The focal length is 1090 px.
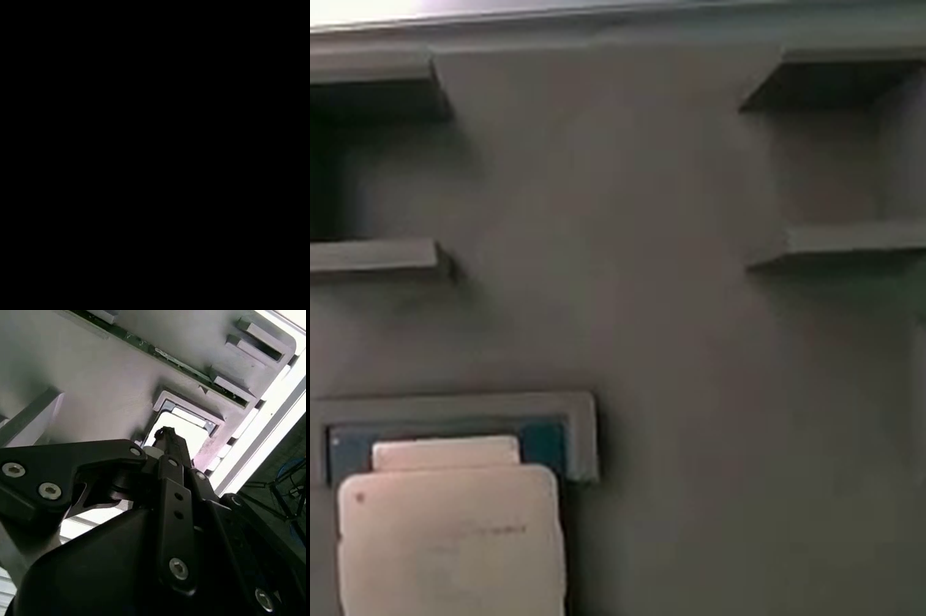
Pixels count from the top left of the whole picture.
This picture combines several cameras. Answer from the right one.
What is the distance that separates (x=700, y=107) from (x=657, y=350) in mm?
51

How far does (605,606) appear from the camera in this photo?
0.225 meters

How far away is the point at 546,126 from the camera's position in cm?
22.5

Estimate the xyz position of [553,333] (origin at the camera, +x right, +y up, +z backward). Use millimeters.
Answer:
(-14, -5, -225)

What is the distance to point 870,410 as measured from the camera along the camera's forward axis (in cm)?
23.0

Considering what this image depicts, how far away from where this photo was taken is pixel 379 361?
8.71 inches

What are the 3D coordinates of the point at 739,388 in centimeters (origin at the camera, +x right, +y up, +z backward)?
(2.5, -1.7, -22.8)

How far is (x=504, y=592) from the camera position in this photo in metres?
0.207

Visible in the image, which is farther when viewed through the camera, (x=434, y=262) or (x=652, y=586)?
(x=652, y=586)

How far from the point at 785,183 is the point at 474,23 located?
75mm

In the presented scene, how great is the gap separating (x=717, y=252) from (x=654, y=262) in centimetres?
1.3

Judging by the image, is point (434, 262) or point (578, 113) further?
point (578, 113)

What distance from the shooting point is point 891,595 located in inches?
9.05

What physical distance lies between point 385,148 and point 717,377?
0.084 m

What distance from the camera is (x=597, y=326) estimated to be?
0.739ft

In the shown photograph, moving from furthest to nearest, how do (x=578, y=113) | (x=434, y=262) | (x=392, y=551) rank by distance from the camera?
(x=578, y=113)
(x=392, y=551)
(x=434, y=262)

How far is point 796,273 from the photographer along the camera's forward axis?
0.751 feet
